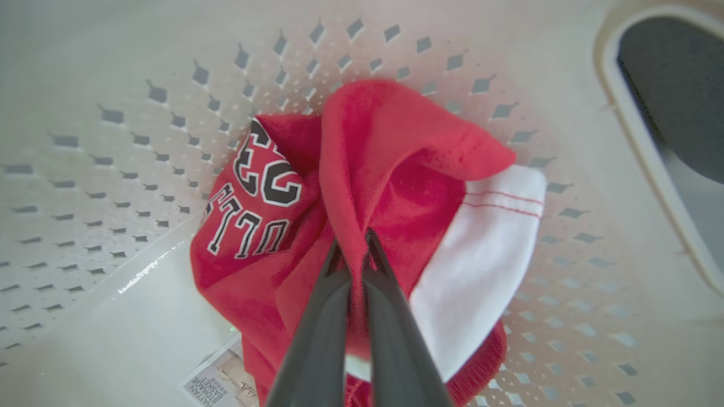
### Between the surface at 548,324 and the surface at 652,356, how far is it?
My estimate is 3.9 cm.

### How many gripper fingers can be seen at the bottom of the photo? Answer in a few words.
Two fingers

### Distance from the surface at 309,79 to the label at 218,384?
About 19.6 cm apart.

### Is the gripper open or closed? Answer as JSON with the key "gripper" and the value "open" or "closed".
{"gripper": "closed"}

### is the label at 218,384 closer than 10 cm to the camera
no

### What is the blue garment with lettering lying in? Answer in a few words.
The garment is red, not blue; it's in a white basket.

